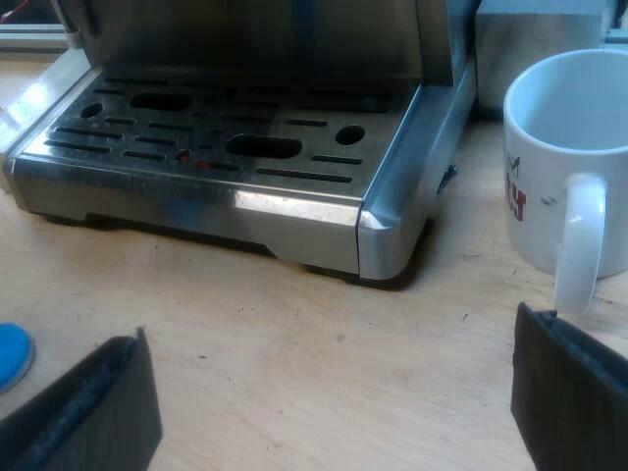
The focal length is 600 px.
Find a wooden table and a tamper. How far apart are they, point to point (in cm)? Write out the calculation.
Wooden table: at (294, 343), depth: about 35.8 cm
Tamper: at (10, 355), depth: about 37.9 cm
Gap across the image: about 17.9 cm
Depth gap = 37.9 - 35.8 = 2.1 cm
Total distance = sqrt(gap across the image^2 + depth gap^2) = sqrt(17.9^2 + 2.1^2) = 18.0 cm
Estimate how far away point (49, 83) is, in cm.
50.8
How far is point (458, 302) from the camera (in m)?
0.35
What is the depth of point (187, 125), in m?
0.42
